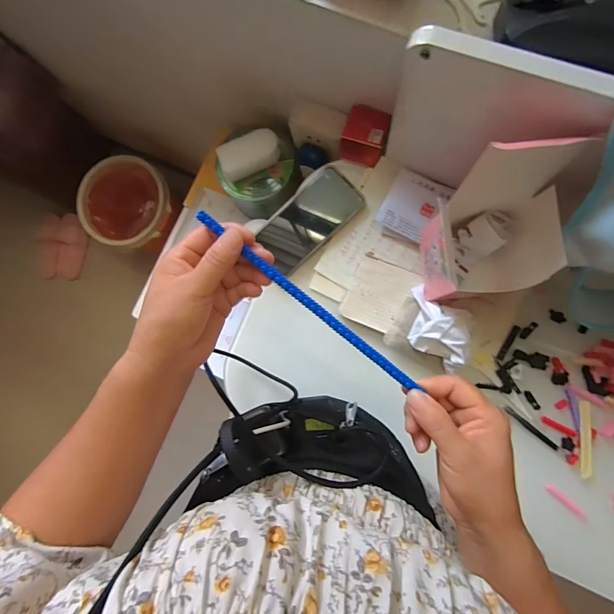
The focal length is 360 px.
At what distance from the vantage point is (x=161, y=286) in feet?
0.837

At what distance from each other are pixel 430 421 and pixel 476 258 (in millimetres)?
265

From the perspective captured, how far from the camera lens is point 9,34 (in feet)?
2.698

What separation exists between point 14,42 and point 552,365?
1280 mm

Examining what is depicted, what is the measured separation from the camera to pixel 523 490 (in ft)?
1.461

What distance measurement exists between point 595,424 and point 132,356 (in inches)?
20.60

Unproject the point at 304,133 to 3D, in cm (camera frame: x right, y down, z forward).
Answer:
(-0.4, -26.0, 53.4)

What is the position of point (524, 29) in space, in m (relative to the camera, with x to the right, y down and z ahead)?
(0.165, -0.211, 0.270)

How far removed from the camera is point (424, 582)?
0.633ft

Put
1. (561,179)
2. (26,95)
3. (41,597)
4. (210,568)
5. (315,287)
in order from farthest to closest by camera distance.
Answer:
(26,95) → (315,287) → (561,179) → (41,597) → (210,568)

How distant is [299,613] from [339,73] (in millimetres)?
677

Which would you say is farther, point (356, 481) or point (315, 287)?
point (315, 287)

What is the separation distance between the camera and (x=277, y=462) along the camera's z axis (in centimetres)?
30.9

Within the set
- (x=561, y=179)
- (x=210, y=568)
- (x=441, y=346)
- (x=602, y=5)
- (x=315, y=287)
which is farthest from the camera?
(x=315, y=287)

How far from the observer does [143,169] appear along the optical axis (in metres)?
1.088

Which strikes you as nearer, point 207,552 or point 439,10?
point 207,552

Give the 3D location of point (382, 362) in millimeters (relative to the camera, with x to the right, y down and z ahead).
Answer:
(59, 44, 279)

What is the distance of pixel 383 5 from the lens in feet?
1.161

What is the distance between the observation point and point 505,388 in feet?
1.478

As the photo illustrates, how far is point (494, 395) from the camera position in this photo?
0.454 meters

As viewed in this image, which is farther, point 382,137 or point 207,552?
point 382,137

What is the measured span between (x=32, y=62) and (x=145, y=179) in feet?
1.172

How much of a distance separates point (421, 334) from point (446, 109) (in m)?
0.296
